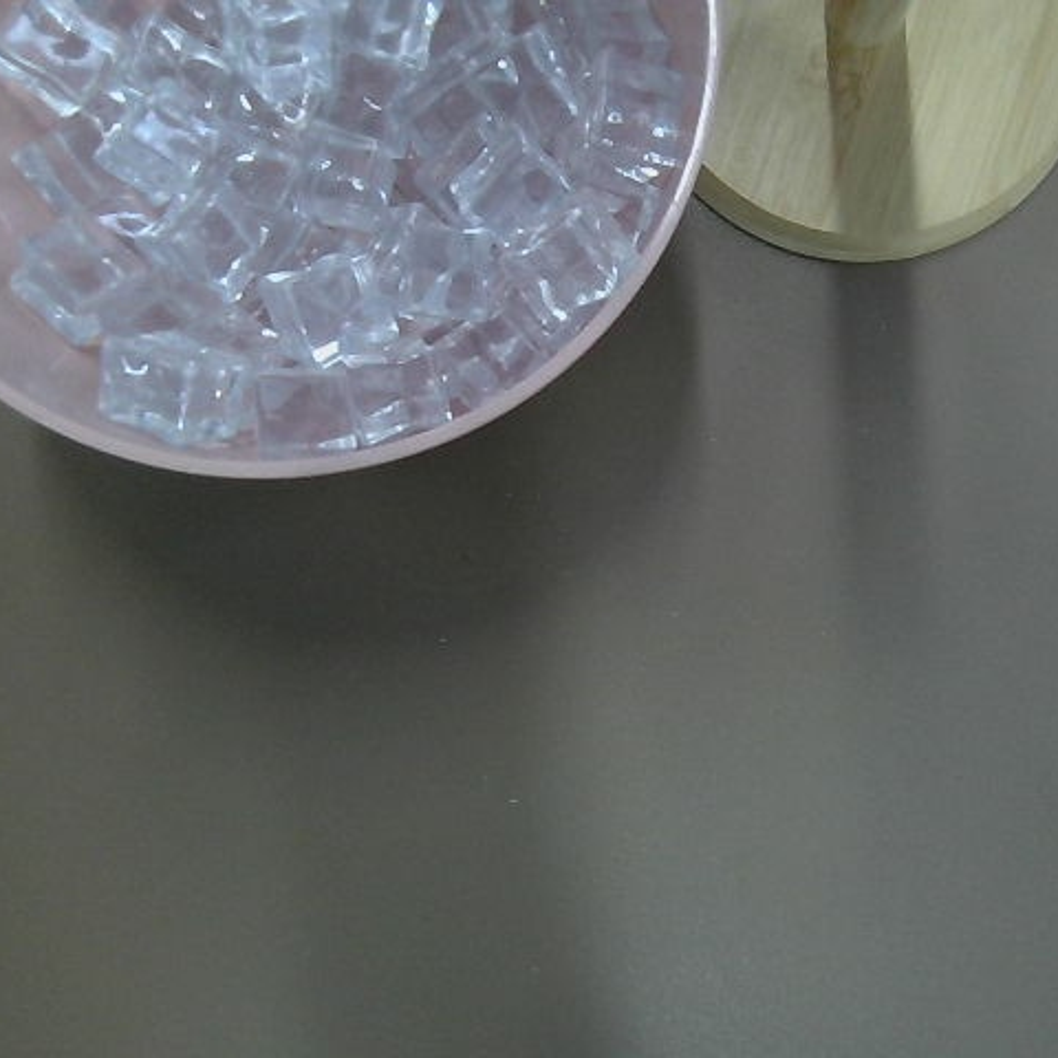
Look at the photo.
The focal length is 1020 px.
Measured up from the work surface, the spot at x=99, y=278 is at 60mm.
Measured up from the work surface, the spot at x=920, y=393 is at 0mm.
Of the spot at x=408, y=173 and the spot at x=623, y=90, the spot at x=623, y=90 is higher.
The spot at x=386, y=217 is 47mm above the work surface.
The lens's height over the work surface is 321mm.
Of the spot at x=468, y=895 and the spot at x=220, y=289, the spot at x=468, y=895 is lower.
